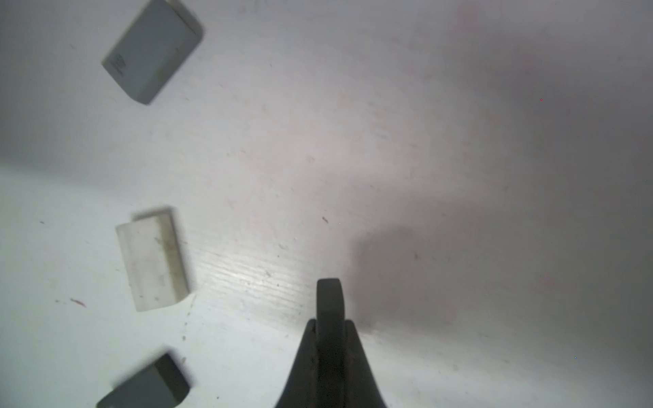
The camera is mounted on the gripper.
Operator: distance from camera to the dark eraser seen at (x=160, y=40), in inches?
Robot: about 4.4 in
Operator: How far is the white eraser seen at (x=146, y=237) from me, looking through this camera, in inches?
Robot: about 4.6 in
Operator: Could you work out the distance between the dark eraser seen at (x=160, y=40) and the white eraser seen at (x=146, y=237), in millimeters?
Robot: about 91 mm
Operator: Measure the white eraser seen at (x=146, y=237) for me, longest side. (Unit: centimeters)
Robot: about 4.3 cm
